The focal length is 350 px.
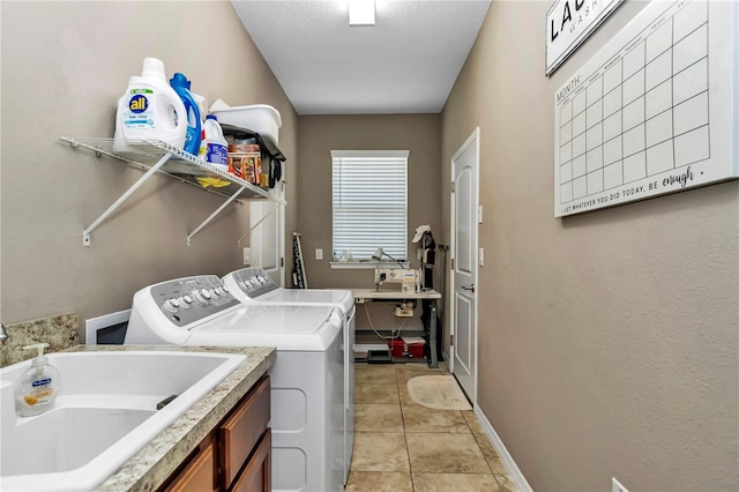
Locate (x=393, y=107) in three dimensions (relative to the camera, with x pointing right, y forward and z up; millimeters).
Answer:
(252, 3766, 1471)

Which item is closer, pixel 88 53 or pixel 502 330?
pixel 88 53

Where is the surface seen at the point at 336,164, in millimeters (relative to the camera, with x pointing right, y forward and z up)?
(-369, 3965, 914)

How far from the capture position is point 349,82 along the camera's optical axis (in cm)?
318

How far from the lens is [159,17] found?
1.43 m

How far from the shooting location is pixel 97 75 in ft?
3.64

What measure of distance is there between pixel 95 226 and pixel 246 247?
1296mm

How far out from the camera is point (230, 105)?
2115mm

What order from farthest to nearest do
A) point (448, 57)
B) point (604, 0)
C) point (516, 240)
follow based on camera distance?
point (448, 57) → point (516, 240) → point (604, 0)

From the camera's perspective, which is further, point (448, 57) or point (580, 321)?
point (448, 57)

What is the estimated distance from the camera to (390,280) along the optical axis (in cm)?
345

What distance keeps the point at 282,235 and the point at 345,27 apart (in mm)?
1794

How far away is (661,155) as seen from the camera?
82 cm

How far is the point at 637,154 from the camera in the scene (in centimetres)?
89

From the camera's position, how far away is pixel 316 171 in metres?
3.97

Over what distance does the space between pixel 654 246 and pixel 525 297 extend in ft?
2.65

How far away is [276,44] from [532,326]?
2530mm

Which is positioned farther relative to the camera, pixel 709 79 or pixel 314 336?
pixel 314 336

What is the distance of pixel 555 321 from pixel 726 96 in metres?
0.90

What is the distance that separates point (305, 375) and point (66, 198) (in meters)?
0.86

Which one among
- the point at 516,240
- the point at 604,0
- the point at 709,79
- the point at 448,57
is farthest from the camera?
the point at 448,57

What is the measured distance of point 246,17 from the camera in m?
2.29

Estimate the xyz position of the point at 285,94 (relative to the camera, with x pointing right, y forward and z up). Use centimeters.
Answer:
(-81, 341, 147)
